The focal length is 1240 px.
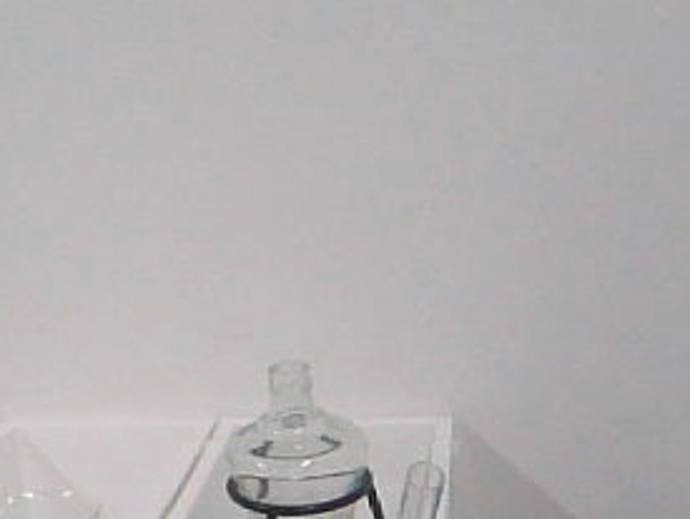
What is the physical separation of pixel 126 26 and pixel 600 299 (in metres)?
0.336

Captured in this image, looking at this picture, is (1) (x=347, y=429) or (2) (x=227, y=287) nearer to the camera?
(1) (x=347, y=429)

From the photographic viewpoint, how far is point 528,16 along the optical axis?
74.4cm

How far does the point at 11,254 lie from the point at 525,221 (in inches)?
13.08

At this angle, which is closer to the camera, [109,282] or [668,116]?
[668,116]

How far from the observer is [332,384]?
2.661ft

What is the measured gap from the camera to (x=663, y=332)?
781 millimetres

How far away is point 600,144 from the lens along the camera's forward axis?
0.758 m

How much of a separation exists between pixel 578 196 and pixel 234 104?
0.215 m

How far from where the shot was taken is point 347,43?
0.757 metres

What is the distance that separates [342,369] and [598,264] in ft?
0.561

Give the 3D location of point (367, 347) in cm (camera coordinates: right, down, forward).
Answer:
(1.4, 5.7, 80.2)

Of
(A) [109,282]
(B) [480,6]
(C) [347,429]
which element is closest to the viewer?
(C) [347,429]

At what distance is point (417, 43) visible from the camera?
0.754 metres

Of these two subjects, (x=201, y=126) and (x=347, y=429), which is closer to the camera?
(x=347, y=429)

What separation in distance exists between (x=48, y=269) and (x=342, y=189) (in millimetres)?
203

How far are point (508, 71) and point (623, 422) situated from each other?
231 mm

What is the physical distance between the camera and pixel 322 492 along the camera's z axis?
646 millimetres

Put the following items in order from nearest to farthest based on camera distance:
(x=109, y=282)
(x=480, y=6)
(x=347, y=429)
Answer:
1. (x=347, y=429)
2. (x=480, y=6)
3. (x=109, y=282)

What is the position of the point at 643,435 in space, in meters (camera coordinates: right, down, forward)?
(0.184, 0.110, 0.797)

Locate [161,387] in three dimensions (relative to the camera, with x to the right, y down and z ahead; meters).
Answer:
(-0.123, 0.086, 0.823)

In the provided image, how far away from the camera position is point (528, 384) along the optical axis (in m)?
0.797

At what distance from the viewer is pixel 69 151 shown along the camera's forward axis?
0.790 metres
